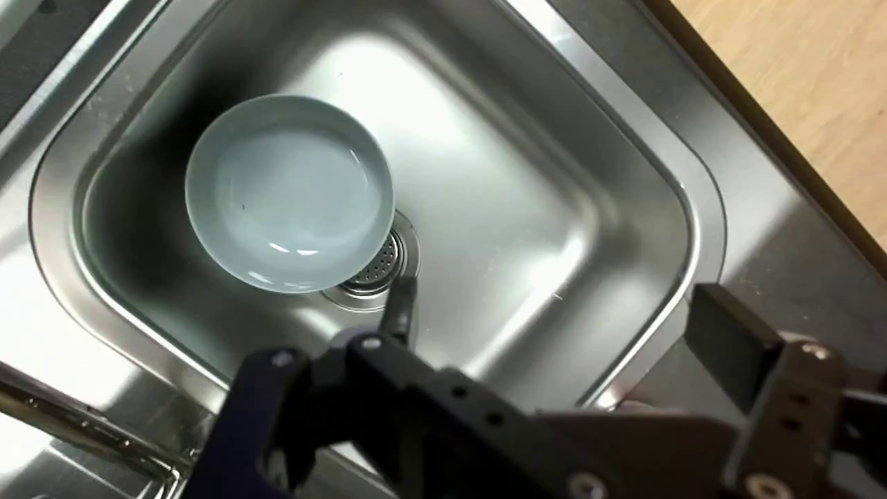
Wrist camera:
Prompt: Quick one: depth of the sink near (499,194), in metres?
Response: It's 0.551 metres away.

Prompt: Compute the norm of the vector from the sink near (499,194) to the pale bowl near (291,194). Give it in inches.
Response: That's roughly 8.6 inches.

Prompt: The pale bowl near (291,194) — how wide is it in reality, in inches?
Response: Around 7.2 inches across.

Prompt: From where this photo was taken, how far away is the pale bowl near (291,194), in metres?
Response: The pale bowl near (291,194) sits about 0.517 metres away.

